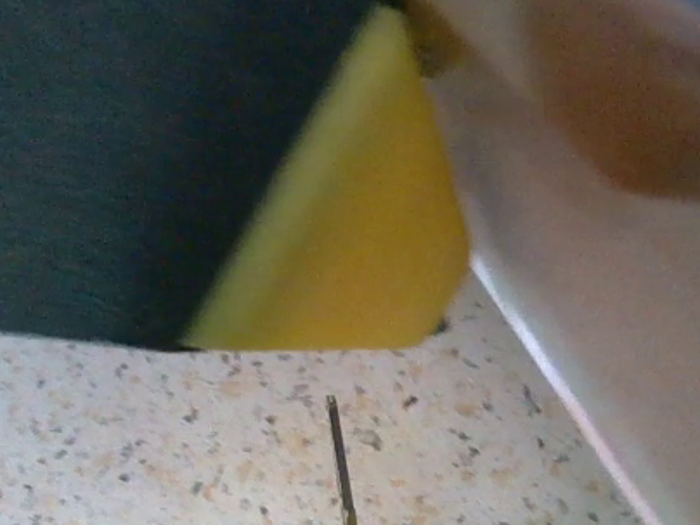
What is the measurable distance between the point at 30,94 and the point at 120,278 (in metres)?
0.016

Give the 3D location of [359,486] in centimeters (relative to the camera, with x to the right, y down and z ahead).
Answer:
(0.2, 4.9, 14.4)

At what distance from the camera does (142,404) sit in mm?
165

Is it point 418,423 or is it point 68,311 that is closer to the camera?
point 68,311

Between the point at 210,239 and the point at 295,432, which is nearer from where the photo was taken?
the point at 210,239

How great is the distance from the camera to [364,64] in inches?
2.55

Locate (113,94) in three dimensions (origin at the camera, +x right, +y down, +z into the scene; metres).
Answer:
(-0.019, -0.014, 0.057)

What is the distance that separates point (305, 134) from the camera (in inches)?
2.49

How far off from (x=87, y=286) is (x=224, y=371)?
0.357ft

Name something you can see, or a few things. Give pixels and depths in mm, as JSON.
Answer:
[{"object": "thin key", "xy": [345, 484], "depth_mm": 145}]

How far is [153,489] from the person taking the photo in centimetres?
15.5

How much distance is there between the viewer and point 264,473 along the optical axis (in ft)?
0.493

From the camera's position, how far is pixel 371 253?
74 millimetres

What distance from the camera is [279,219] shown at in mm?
63

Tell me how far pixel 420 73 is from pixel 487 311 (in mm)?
95

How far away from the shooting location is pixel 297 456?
0.150m

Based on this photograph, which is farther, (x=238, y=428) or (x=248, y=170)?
(x=238, y=428)
